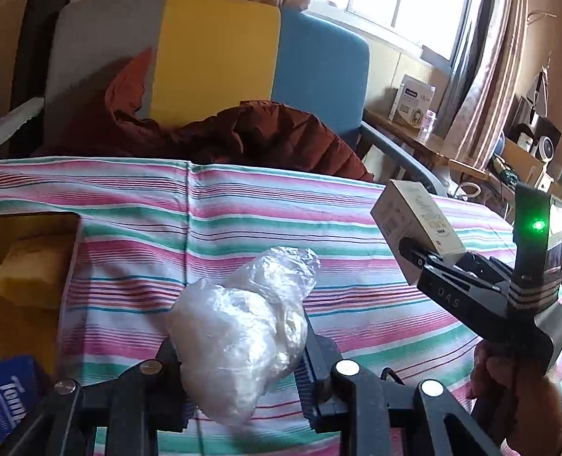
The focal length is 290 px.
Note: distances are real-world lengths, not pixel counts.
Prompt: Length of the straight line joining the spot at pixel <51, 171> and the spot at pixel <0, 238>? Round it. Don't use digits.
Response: eighteen centimetres

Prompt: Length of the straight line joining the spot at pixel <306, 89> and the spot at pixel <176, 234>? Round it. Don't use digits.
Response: eighty-two centimetres

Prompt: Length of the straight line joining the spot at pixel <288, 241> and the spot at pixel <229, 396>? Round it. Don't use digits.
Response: twenty-five centimetres

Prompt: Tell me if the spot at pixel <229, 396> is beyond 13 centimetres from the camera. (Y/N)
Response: N

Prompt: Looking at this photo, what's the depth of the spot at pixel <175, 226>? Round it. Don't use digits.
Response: twenty-eight centimetres

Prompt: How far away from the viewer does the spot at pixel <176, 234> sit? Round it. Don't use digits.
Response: twenty-seven centimetres

